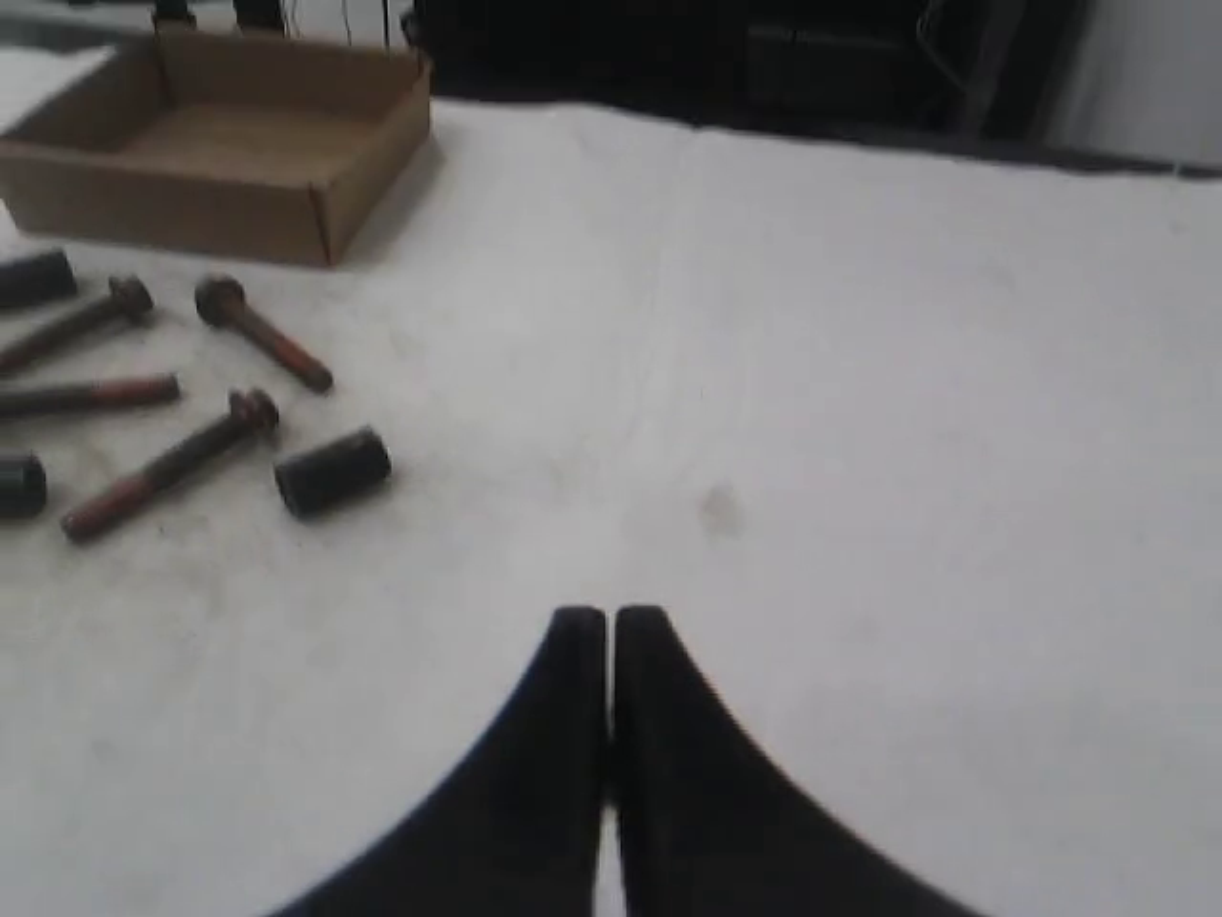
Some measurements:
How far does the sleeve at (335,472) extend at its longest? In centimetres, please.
3.9 centimetres
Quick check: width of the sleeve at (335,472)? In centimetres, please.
2.3 centimetres
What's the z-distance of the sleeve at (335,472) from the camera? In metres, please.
0.327 metres
